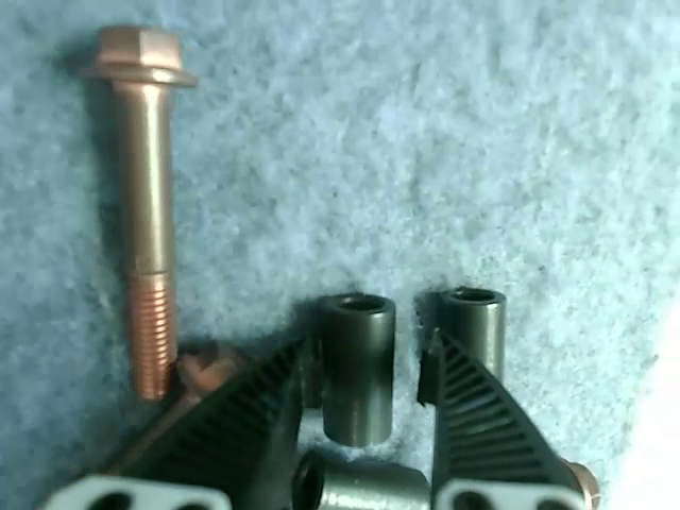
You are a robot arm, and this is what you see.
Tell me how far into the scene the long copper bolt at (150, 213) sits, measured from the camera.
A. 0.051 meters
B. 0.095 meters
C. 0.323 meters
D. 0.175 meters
B. 0.095 meters
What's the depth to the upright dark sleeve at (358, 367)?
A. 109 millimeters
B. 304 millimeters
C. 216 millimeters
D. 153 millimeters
A. 109 millimeters
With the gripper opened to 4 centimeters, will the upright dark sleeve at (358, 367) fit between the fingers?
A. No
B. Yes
B. Yes
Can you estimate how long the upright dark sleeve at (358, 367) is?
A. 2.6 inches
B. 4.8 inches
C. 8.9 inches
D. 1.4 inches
D. 1.4 inches
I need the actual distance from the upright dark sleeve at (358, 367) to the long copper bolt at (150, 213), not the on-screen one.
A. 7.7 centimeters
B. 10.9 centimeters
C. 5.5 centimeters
C. 5.5 centimeters
